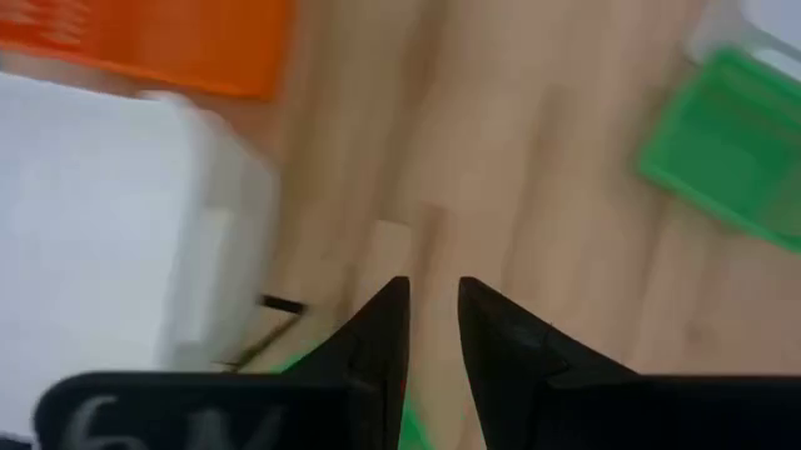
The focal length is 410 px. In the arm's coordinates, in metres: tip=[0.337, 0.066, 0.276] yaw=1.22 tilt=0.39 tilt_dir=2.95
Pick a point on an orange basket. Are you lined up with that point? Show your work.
Orange basket: at (204, 44)
Where the gripper would land: (434, 259)
Offset right in the image ≈ -0.220 m
Offset up in the image ≈ 0.211 m
Image right, in the arm's axes = (cos(yaw), sin(yaw)) = (cos(1.22), sin(1.22)) = (0.344, 0.939)
Image up, in the arm's axes = (-sin(yaw), cos(yaw)) = (-0.939, 0.344)
Move = offset right × image right + offset up × image up = -0.220 × (0.344, 0.939) + 0.211 × (-0.939, 0.344) = (-0.274, -0.134) m
Goal = tip + move = (0.337, 0.066) + (-0.274, -0.134) = (0.063, -0.068) m
Length of the move = √((-0.274)² + (-0.134)²) = 0.305 m
Lined up (within 0.02 m)? 0.305 ≥ 0.02, so no
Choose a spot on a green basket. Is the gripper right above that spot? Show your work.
Green basket: at (721, 151)
Where the gripper would land: (434, 259)
Offset right in the image ≈ 0.275 m
Offset up in the image ≈ 0.102 m
Image right, in the arm's axes = (cos(yaw), sin(yaw)) = (cos(1.22), sin(1.22)) = (0.344, 0.939)
Image up, in the arm's axes = (-sin(yaw), cos(yaw)) = (-0.939, 0.344)
Move = offset right × image right + offset up × image up = 0.275 × (0.344, 0.939) + 0.102 × (-0.939, 0.344) = (-0.001, 0.293) m
Goal = tip + move = (0.337, 0.066) + (-0.001, 0.293) = (0.336, 0.359) m
Length of the move = √((-0.001)² + 0.293²) = 0.293 m
Lined up (within 0.02 m)? 0.293 ≥ 0.02, so no
